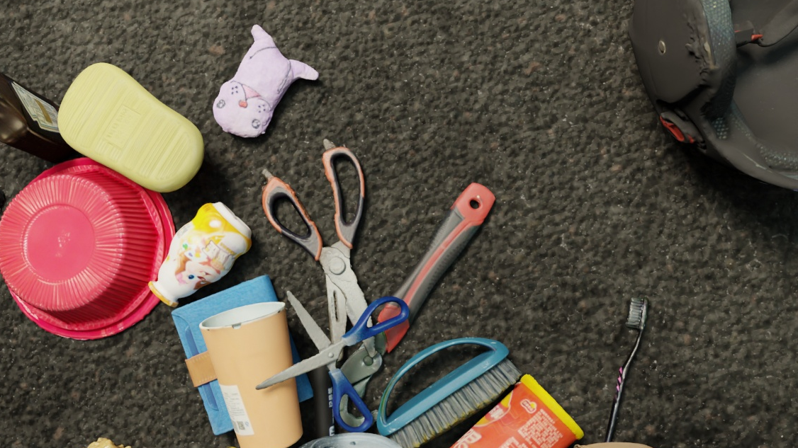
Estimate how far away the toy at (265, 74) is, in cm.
66.4
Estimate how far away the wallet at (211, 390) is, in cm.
64.2
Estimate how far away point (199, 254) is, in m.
0.610
